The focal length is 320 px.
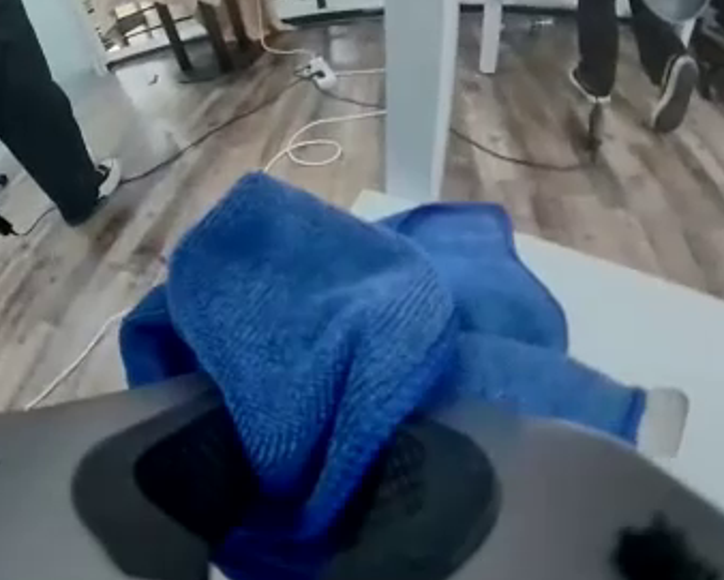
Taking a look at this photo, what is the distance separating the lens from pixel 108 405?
66 mm

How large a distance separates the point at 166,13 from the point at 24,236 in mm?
1463

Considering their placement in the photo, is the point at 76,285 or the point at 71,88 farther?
the point at 71,88

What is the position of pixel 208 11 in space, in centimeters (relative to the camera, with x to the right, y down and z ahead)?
(-70.7, -131.8, 104.6)

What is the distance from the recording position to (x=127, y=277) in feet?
2.285

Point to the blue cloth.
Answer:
(326, 319)

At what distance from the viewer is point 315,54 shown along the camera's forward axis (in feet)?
4.314

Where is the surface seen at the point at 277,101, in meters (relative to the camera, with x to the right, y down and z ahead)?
(-0.320, -0.736, 1.085)

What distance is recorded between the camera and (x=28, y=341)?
1.959ft

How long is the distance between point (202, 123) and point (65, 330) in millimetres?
916

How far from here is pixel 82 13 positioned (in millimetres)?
1323

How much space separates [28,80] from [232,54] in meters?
1.328

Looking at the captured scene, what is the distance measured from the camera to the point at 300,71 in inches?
47.76

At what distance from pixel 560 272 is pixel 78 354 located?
2.877ft

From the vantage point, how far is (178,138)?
101.4cm

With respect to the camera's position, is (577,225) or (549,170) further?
(549,170)

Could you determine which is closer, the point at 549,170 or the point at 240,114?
the point at 549,170

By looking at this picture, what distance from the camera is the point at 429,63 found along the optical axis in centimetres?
10.8
